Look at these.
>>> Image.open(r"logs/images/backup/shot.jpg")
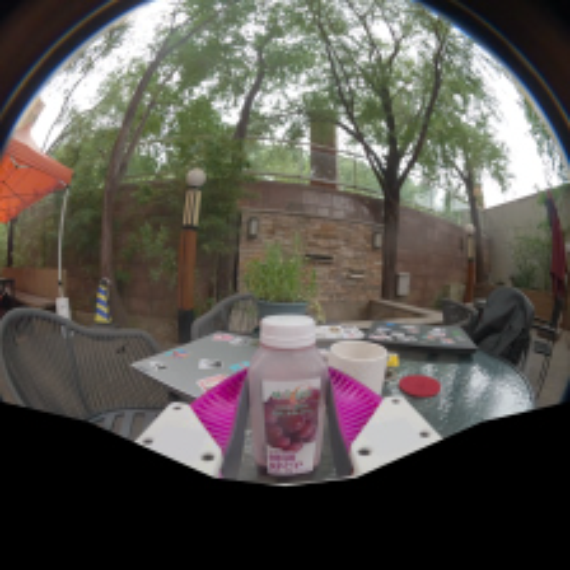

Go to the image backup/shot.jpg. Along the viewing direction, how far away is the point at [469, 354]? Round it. 43 cm
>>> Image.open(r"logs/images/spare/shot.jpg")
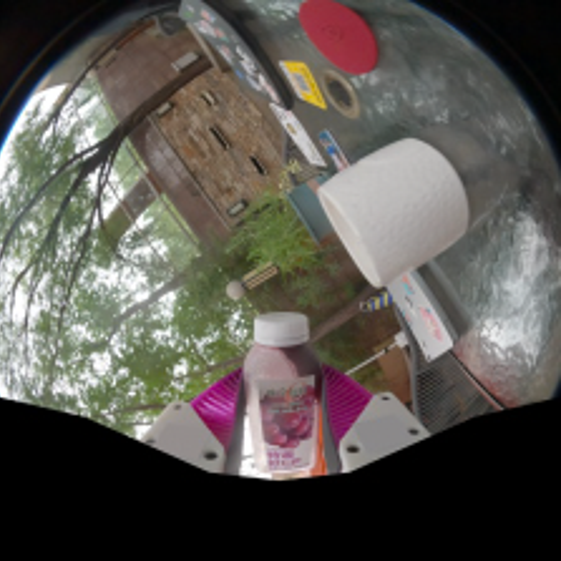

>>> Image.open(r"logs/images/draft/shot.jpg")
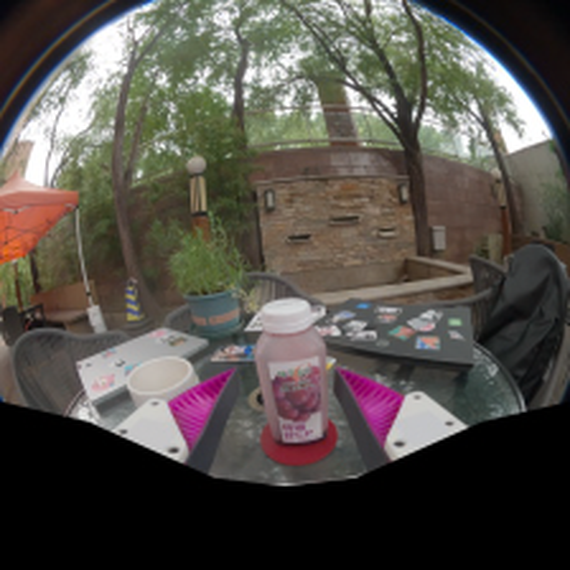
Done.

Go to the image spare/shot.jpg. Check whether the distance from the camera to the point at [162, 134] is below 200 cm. No
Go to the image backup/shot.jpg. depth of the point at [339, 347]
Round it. 34 cm
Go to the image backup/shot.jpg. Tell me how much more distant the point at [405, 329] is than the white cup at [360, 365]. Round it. 39 cm
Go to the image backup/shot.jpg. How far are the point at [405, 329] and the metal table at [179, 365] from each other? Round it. 66 cm
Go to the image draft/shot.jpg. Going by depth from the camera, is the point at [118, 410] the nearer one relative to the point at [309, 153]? Yes
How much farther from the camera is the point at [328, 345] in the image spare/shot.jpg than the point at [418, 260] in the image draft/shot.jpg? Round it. 46 cm
